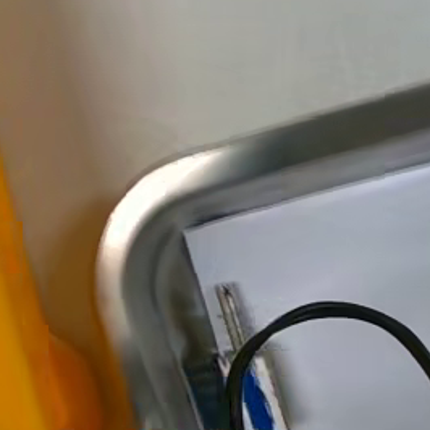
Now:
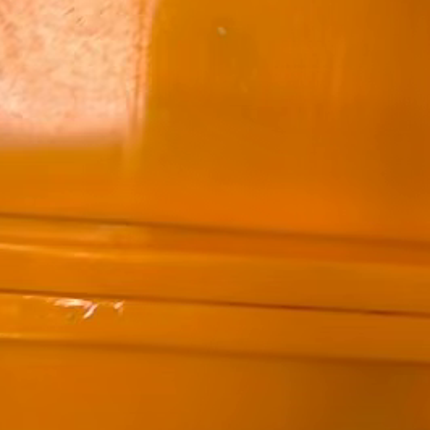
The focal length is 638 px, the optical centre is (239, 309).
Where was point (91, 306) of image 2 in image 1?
out of view
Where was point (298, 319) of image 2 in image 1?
out of view
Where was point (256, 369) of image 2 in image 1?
out of view
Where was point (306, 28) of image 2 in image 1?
out of view
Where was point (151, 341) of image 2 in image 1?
out of view
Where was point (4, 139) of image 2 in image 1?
out of view
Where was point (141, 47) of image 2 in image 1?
out of view
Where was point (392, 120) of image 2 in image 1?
out of view
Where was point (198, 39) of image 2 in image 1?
out of view
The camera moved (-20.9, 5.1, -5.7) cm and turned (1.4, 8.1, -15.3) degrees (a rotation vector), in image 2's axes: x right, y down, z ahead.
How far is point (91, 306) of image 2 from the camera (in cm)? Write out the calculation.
In image 1: out of view, so can't triangulate
Estimated depth ≈ 19.7 cm
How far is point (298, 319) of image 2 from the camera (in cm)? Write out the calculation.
In image 1: out of view, so can't triangulate
Estimated depth ≈ 20.1 cm
